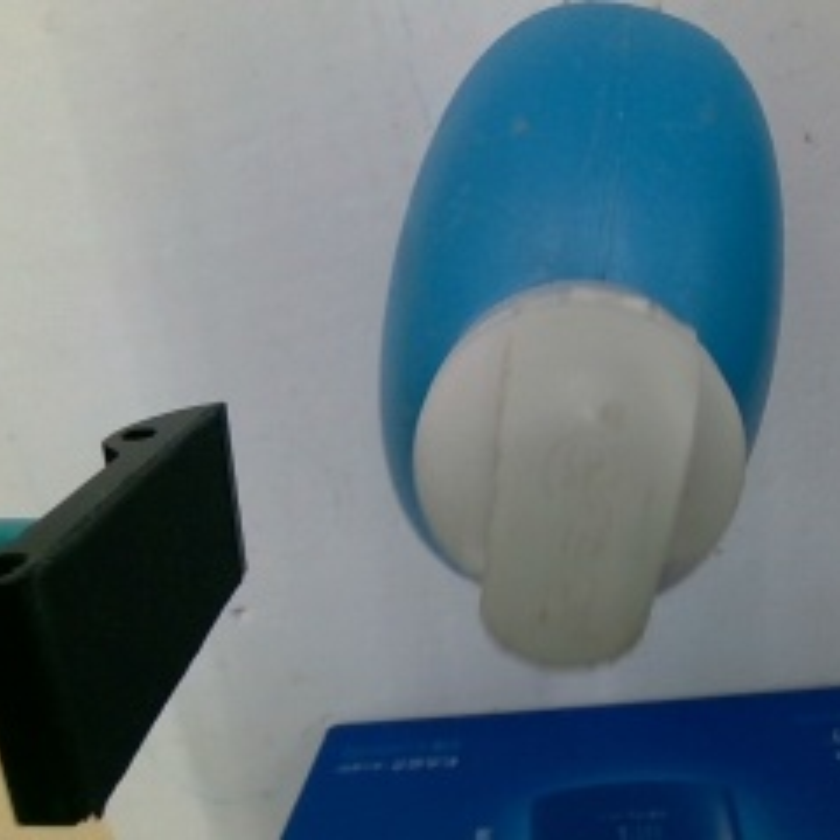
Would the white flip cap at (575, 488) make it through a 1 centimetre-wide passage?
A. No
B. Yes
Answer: A
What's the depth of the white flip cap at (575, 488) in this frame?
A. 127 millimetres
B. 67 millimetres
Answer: B
